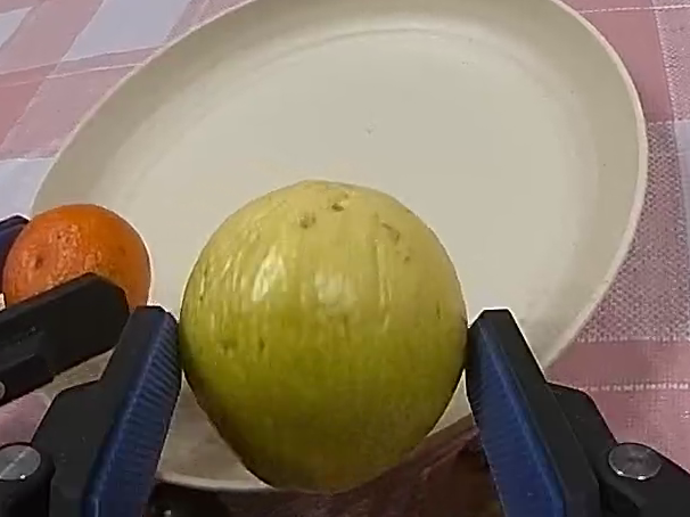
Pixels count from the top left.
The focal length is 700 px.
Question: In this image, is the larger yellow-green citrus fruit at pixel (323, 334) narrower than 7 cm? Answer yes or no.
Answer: Yes

